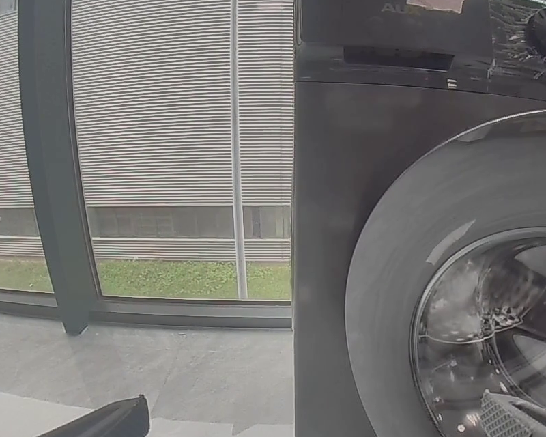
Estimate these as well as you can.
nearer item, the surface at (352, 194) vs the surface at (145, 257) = The surface at (352, 194)
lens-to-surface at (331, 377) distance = 0.46 m
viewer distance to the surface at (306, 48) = 0.34 m
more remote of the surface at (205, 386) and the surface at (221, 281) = The surface at (221, 281)
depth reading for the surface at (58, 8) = 0.88 m
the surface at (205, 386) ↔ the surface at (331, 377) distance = 0.54 m
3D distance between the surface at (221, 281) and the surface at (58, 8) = 1.00 m
